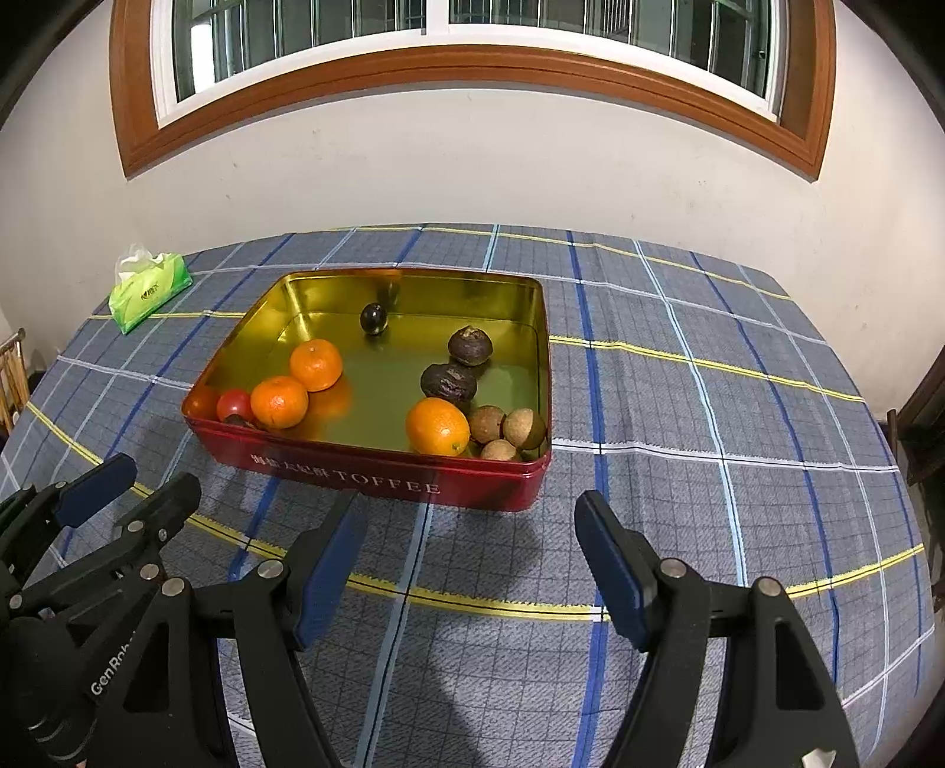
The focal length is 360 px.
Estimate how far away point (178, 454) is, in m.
0.22
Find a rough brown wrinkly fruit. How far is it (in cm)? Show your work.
Position in the image: (471, 345)
Opposite edges: (455, 332), (485, 361)
Span in the image = sqrt((485 - 455)^2 + (361 - 332)^2) = 42 px
Actual span: about 3.1 cm
Depth = focal length * actual span / span in the image = 360 * 3.1 / 42 = 26.6 cm
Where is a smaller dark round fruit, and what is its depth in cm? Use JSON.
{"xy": [372, 315], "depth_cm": 29.4}
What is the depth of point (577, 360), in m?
0.29
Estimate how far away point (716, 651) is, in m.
0.13
